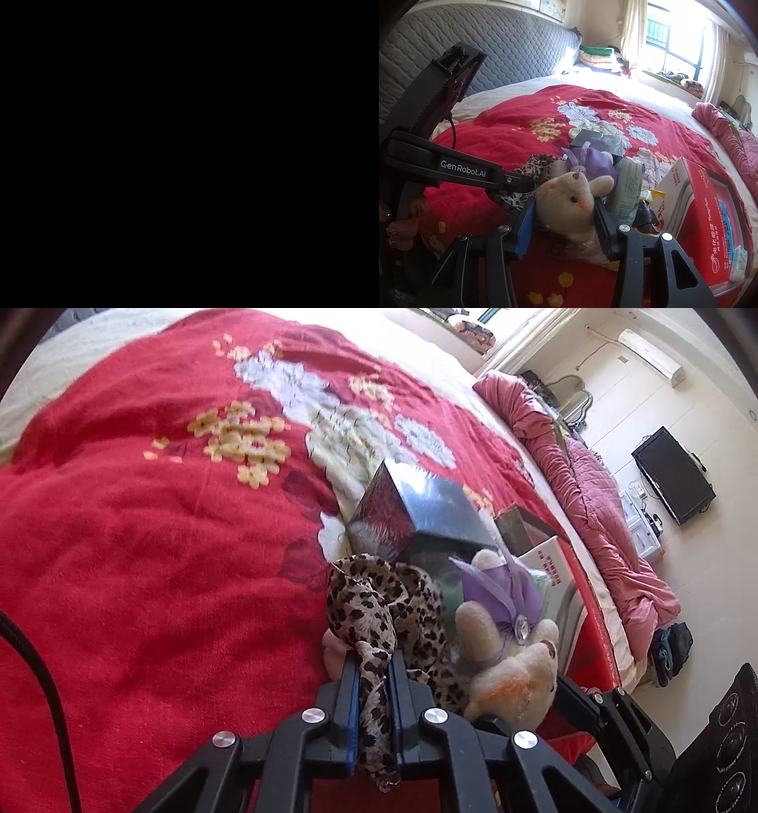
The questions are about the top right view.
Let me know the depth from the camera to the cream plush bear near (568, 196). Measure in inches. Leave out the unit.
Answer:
4.1
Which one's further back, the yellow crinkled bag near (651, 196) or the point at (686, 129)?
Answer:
point at (686, 129)
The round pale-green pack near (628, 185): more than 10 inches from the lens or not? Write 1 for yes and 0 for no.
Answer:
0
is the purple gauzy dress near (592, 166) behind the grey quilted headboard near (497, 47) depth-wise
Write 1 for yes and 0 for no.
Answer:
0
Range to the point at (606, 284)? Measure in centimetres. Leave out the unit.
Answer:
11.3
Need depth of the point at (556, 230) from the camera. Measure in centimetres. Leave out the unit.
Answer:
10.3
